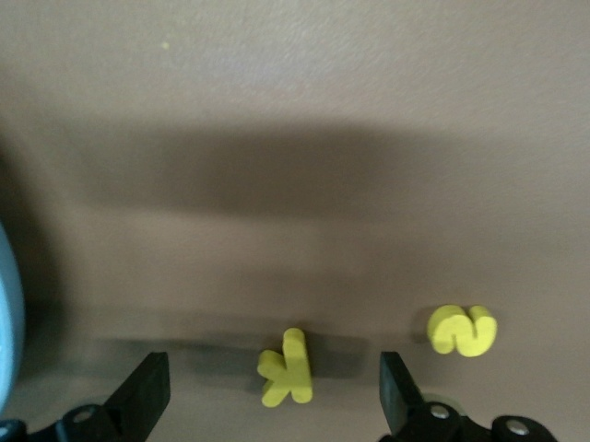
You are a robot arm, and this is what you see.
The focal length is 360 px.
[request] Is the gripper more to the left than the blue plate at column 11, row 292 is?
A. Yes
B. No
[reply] B.
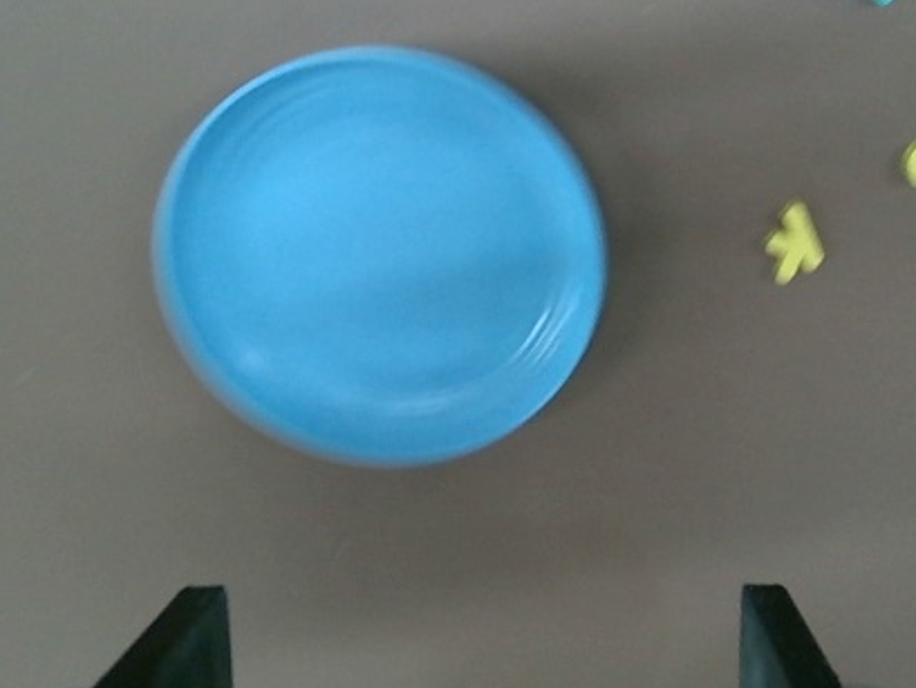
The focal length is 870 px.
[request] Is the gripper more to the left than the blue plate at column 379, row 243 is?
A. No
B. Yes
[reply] A.
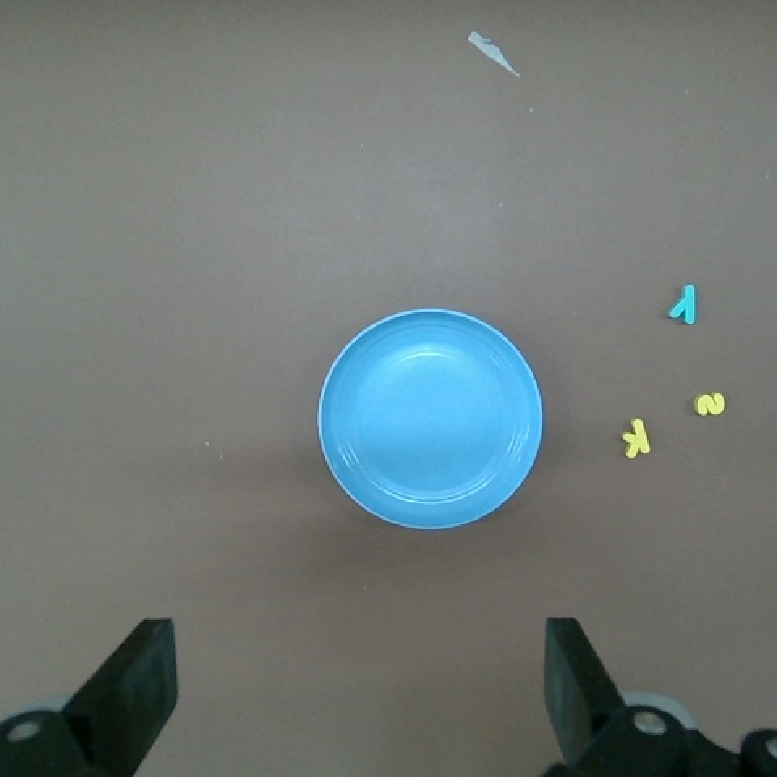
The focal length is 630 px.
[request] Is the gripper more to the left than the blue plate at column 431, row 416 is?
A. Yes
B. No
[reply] A.
